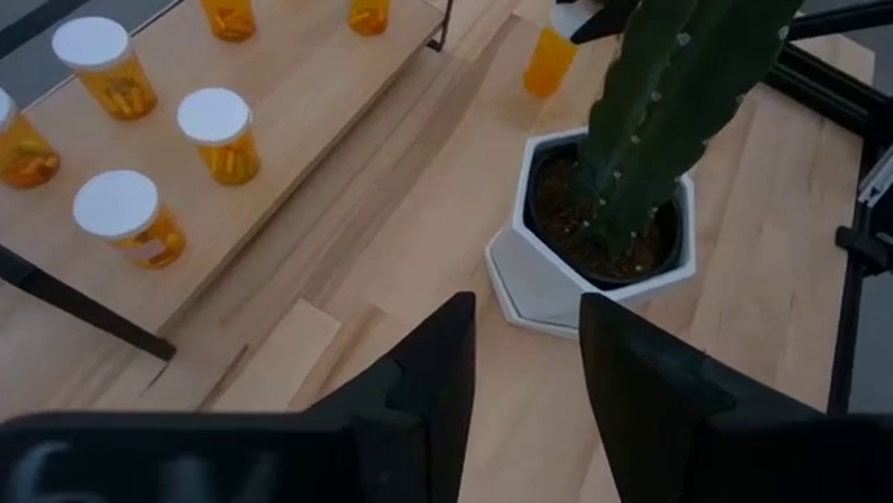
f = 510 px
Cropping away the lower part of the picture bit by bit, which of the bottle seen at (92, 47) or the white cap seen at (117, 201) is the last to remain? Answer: the bottle
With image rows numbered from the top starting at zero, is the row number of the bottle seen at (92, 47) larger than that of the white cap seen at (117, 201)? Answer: no
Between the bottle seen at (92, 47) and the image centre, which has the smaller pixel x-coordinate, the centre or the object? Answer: the object
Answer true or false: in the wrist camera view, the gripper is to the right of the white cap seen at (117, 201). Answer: true
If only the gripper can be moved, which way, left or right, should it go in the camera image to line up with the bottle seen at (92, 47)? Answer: left
